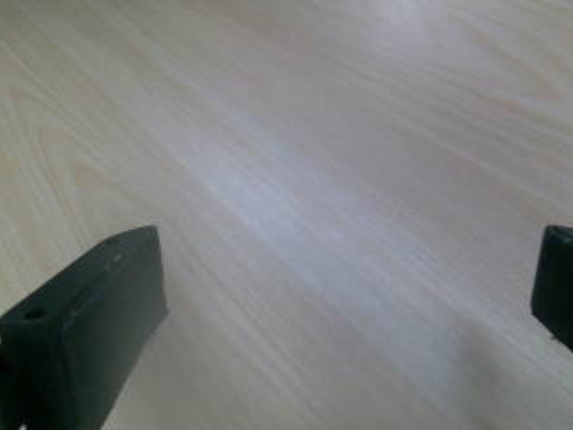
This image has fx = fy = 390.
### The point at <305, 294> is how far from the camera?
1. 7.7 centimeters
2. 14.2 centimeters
2

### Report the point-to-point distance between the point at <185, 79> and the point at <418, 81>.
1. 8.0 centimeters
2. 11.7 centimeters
2

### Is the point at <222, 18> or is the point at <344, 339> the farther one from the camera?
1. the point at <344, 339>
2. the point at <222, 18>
2

